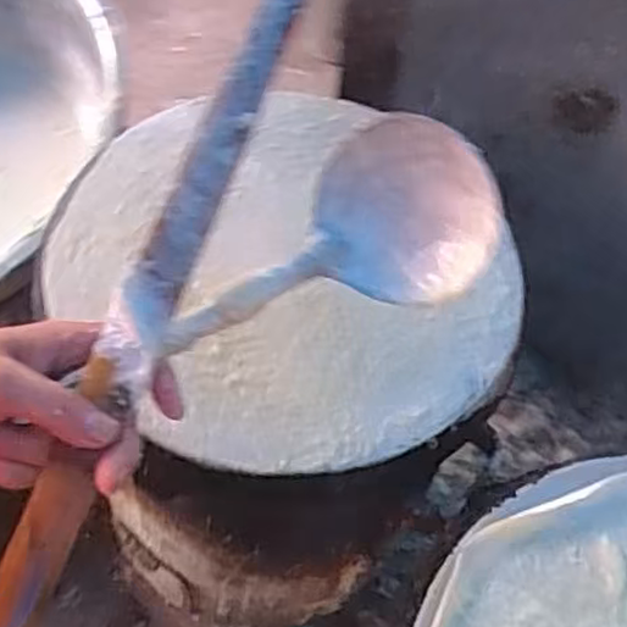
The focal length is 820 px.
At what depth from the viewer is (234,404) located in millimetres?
579

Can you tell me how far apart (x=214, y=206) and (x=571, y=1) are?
0.70m

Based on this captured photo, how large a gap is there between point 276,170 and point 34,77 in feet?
1.71

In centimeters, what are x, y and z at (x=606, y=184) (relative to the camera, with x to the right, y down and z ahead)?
(40.1, -17.8, 114.6)

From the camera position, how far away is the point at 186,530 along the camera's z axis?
722 mm

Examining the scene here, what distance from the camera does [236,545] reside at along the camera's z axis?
71.8cm

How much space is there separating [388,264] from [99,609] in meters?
1.04

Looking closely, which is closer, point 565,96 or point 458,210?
point 458,210

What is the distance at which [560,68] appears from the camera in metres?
1.03

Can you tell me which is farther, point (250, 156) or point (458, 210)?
point (250, 156)

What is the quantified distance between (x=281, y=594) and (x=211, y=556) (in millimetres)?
118

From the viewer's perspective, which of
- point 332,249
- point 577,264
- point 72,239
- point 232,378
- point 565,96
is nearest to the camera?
point 332,249

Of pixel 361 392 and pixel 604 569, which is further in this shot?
pixel 361 392

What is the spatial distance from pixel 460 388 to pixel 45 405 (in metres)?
0.34

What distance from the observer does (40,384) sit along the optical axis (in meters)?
0.35

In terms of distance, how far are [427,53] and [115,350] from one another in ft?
2.48

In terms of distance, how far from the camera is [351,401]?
590mm

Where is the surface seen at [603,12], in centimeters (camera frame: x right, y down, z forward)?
(32.9, -34.3, 94.2)

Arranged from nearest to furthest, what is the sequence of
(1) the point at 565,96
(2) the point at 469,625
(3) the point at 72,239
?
(2) the point at 469,625
(3) the point at 72,239
(1) the point at 565,96

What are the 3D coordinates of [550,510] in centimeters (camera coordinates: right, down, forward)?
(15.2, 12.7, 54.7)

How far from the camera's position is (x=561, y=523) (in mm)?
546

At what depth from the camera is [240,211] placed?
26.81 inches

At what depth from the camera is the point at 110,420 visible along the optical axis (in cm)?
36.2
